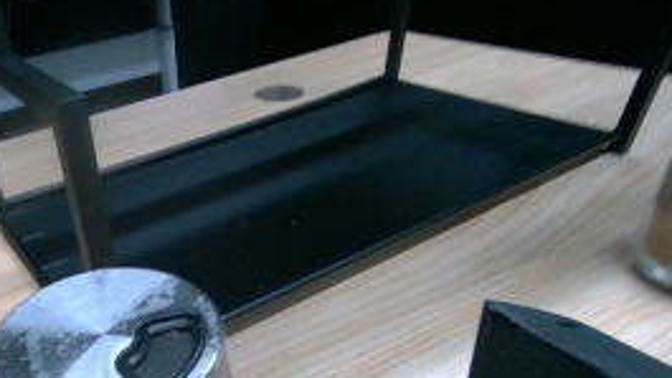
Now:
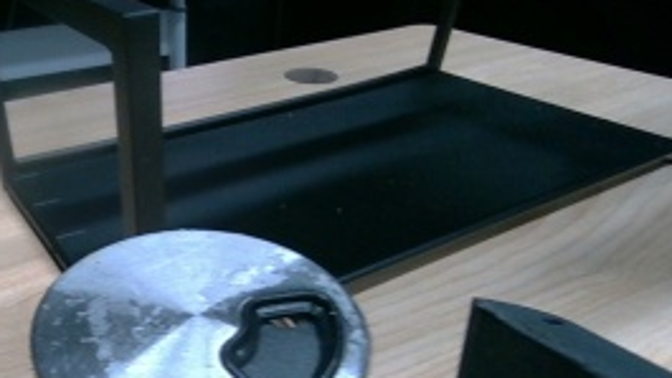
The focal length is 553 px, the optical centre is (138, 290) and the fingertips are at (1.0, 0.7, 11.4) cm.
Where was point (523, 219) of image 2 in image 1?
[464, 217]
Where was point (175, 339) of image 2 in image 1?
[86, 353]
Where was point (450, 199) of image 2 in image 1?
[395, 203]
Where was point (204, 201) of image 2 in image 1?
[173, 224]
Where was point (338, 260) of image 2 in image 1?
[292, 268]
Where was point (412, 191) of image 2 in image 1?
[361, 199]
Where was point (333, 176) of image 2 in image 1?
[291, 191]
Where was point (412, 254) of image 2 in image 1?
[356, 259]
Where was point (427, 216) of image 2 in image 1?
[373, 222]
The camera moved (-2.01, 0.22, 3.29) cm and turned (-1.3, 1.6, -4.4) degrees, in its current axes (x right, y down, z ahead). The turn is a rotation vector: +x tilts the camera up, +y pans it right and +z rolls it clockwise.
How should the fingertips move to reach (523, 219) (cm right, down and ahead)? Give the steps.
Same point in image 1: (464, 217)
Lens distortion: small
Without the rotation = (464, 217) rotated by (1.3, -1.6, 4.4) degrees = (449, 230)
Disparity in x = 449 - 523 = -74 px
Pixels from centre = 449 - 138 = 311 px
Depth = (focal length * move right - pixels from centre * move ahead) / disparity = (553 * (-2.01) - 311 * 3.29) / (-74) = (-1111.53 - 1023.19) / (-74) = -2134.72 / (-74) = 28.8 cm
Right of the camera ≈ 20.3 cm
Down from the camera ≈ -3.7 cm
From the fingertips = (right, down, depth) - fingertips = (20.3, -3.7, 28.8) - (1.0, 0.7, 11.4) = (19.3, -4.4, 17.4) cm
If I closed now, would that point be between the fingertips? no
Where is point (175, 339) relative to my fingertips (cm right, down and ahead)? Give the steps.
Same point in image 1: (86, 353)
Lens distortion: small
Without the rotation = (86, 353) rotated by (1.3, -1.6, 4.4) degrees = (66, 336)
Disparity in x = 66 - 175 = -109 px
Pixels from centre = 66 - 138 = -72 px
Depth = (focal length * move right - pixels from centre * move ahead) / disparity = (553 * (-2.01) - (-72) * 3.29) / (-109) = (-1111.53 - (-236.88)) / (-109) = -874.65 / (-109) = 8.0 cm
Right of the camera = (x - centre x) * depth / focal length = (175 - 138) * 8.0 / 553 = 0.5 cm
Down from the camera = (y - centre y) * depth / focal length = (339 - 290) * 8.0 / 553 = 0.7 cm
From the fingertips = (right, down, depth) - fingertips = (0.5, 0.7, 8.0) - (1.0, 0.7, 11.4) = (-0.5, 0.0, -3.4) cm
If I closed now, would that point be between the fingertips? maybe
